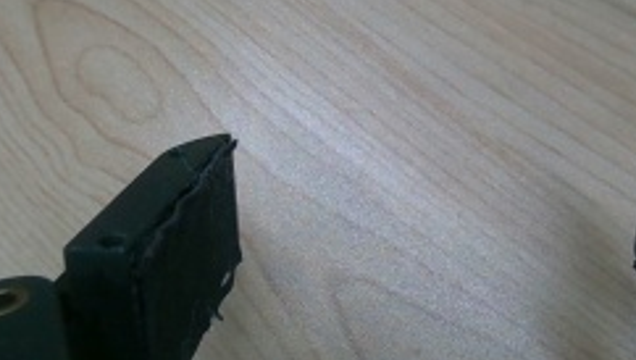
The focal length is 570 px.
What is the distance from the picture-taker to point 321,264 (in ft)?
0.381

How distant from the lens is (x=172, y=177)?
8.0cm

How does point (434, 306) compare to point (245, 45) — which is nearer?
point (434, 306)

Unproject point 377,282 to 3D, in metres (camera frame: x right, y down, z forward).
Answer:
(0.012, 0.020, 0.114)

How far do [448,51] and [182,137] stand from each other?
0.206 feet

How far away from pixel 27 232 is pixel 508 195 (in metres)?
0.099

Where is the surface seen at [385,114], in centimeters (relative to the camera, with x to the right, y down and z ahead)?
(1.5, -1.5, 12.5)

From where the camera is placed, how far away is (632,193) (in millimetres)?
114

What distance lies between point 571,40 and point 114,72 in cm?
10.6

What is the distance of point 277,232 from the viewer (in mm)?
119

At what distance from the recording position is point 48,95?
135 mm

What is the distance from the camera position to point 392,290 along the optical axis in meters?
0.113

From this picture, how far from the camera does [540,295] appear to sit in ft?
0.360

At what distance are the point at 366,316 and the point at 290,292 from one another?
16mm

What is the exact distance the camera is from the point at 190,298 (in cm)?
7.9

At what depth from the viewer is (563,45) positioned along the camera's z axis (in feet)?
0.414

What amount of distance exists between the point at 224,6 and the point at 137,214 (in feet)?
0.266

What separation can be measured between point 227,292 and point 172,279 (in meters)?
0.042

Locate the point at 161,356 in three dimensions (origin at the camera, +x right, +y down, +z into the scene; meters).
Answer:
(-0.018, 0.020, 0.071)
